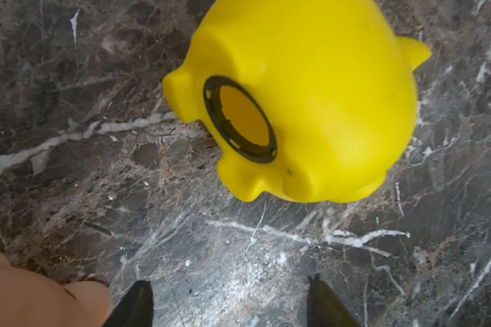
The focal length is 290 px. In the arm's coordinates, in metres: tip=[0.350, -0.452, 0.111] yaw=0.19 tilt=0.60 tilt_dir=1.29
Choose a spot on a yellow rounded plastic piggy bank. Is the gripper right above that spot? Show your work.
Yellow rounded plastic piggy bank: at (293, 78)
Going straight down, the gripper lands at: (185, 228)
Gap right in the picture ≈ 0.022 m
Gap up in the picture ≈ 0.069 m
Picture right, in the arm's axes = (cos(yaw), sin(yaw)) = (cos(0.19), sin(0.19)) = (0.982, 0.189)
Picture up, in the arm's axes = (-sin(yaw), cos(yaw)) = (-0.189, 0.982)
Move = gap right × picture right + gap up × picture up = 0.022 × (0.982, 0.189) + 0.069 × (-0.189, 0.982) = (0.009, 0.072) m
Goal = tip + move = (0.350, -0.452) + (0.009, 0.072) = (0.359, -0.380) m
Distance to move = √(0.009² + 0.072²) = 0.073 m
Lined up (within 0.02 m)? 0.073 ≥ 0.02, so no
